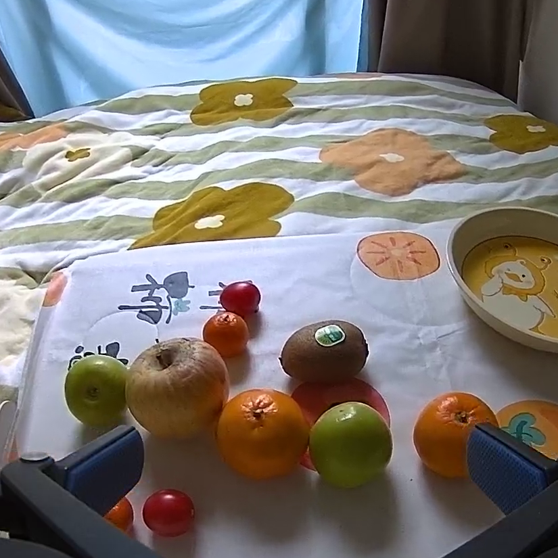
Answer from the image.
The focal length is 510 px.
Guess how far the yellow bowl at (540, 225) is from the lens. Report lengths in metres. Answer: It's 0.490m away.
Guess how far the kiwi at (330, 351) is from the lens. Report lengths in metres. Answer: It's 0.362m away.
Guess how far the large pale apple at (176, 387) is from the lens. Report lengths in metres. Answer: It's 0.309m away.
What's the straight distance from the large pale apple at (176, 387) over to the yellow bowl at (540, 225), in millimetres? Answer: Looks like 404mm.
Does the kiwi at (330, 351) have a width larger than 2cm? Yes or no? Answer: yes
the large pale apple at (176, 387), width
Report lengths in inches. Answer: Close to 2.7in.
